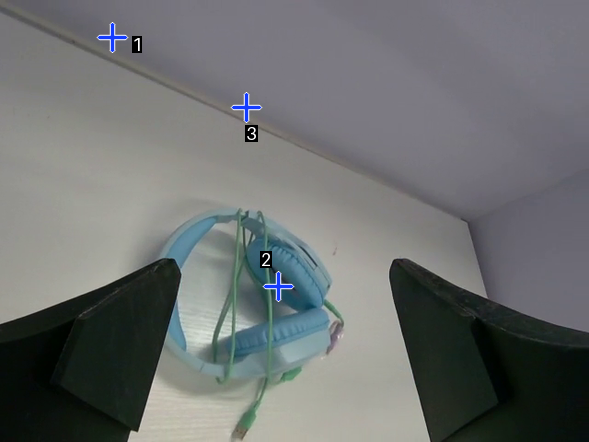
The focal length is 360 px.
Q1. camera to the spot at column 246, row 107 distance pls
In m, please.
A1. 0.589 metres

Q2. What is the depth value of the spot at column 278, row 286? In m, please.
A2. 0.435 metres

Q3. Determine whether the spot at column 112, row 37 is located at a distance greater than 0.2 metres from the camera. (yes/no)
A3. yes

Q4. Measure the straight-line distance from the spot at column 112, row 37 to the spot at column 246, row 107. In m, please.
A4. 0.208 metres

